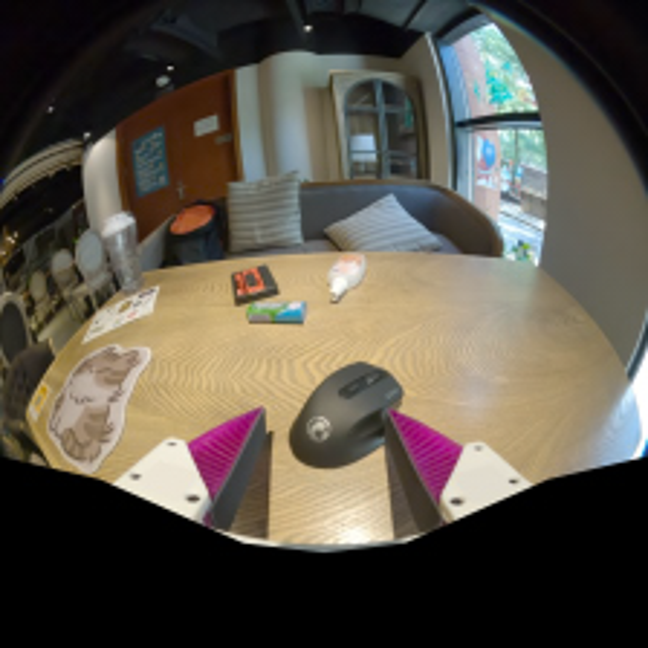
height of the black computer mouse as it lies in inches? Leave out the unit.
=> 1.5
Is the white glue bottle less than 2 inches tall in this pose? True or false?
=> true
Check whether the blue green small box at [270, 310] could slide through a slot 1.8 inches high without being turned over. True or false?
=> true
